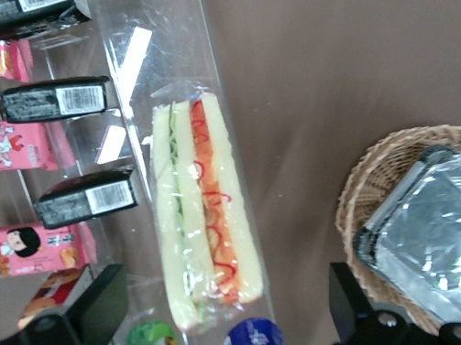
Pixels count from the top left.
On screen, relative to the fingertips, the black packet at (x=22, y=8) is higher.
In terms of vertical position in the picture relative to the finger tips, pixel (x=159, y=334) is further down.
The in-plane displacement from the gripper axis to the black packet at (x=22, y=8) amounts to 15.1 cm left and 13.7 cm up.
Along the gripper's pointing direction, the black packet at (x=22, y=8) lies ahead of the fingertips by 10.5 cm.
